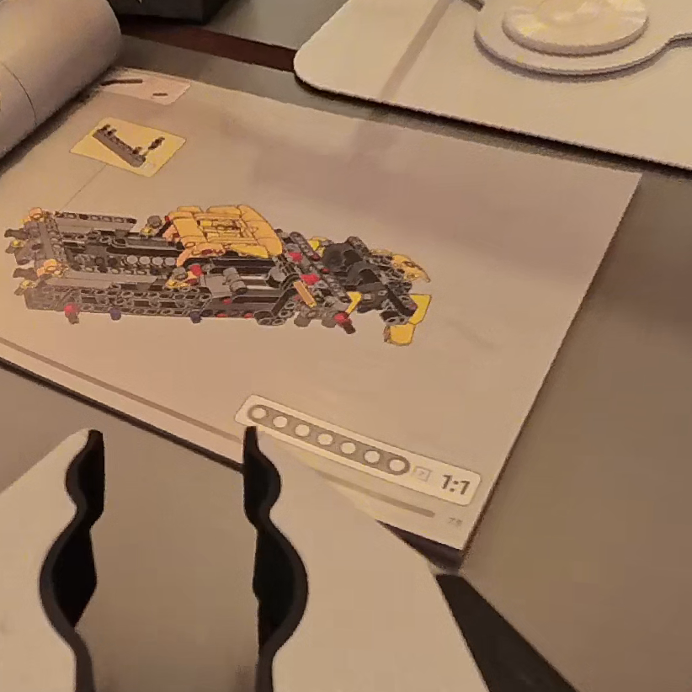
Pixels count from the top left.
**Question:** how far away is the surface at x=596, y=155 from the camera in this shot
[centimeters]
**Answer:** 34.1

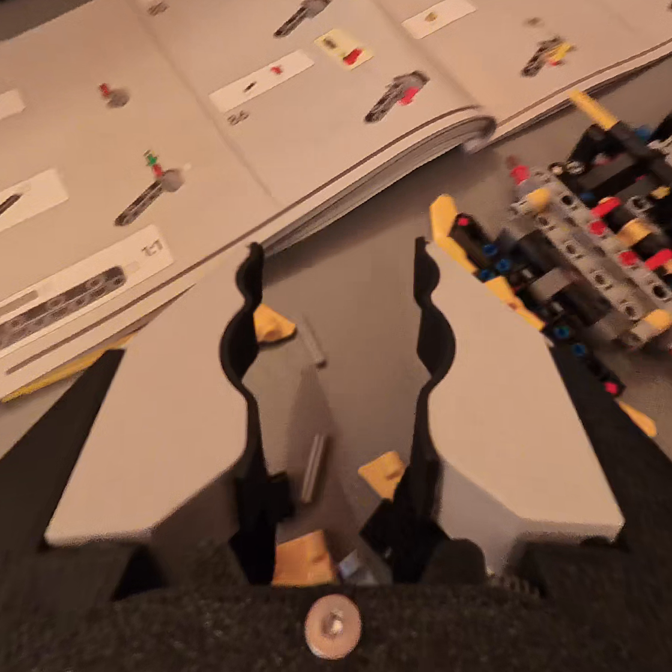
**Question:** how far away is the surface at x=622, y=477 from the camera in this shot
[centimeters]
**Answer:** 7.1

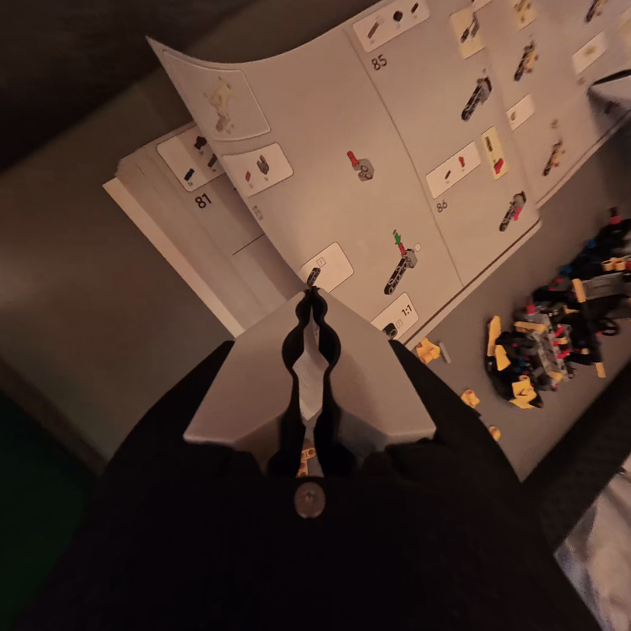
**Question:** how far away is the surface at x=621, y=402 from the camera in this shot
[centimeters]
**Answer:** 33.5

